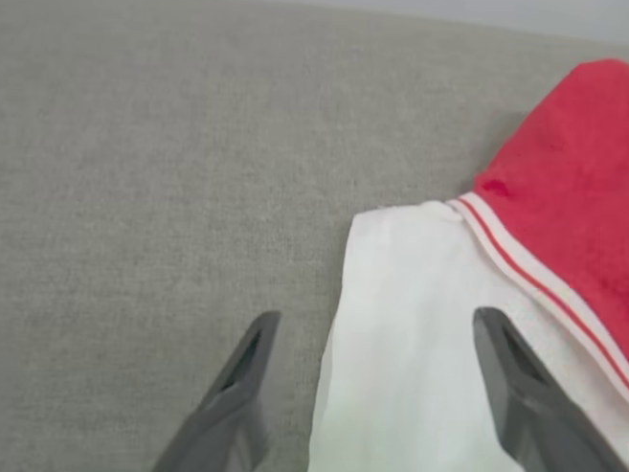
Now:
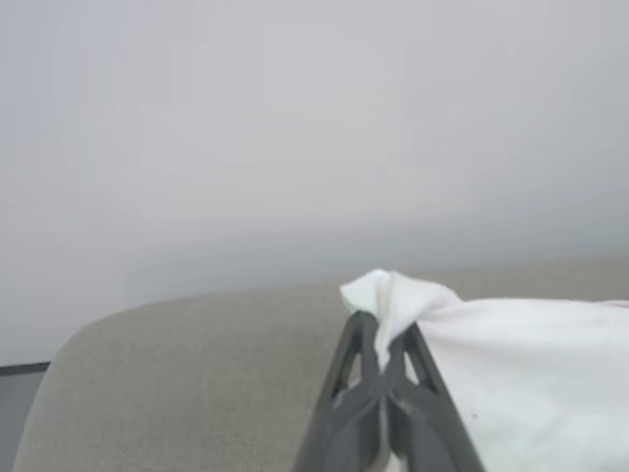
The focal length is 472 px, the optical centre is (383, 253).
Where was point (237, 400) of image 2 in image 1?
[137, 75]
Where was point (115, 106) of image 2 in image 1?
out of view
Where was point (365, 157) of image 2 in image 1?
out of view
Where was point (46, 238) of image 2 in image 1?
out of view
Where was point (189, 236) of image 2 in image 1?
out of view
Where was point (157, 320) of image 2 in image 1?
[28, 1]
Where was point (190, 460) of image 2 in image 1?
[54, 131]
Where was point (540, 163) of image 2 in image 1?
out of view
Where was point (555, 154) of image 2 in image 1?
out of view
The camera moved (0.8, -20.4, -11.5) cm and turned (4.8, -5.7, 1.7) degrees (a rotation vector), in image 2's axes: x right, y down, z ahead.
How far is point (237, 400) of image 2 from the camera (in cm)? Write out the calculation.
Same point in image 1: (137, 75)
Lens distortion: small
With the camera's turn undone = (137, 75) rotated by (-4.8, 5.7, -1.7) degrees = (195, 132)
Shift in y = 132 - 400 = -268 px
Pixels from centre = 132 - 253 = -121 px
Depth = (focal length * move down - pixels from centre * move ahead) / shift = (472 * (-20.4) - (-121) * (-11.5)) / (-268) = (-9628.8 - 1391.5) / (-268) = -11020.3 / (-268) = 41.1 cm
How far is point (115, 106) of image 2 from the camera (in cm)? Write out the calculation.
Same point in image 1: out of view, so can't triangulate
Depth ≈ 43.9 cm
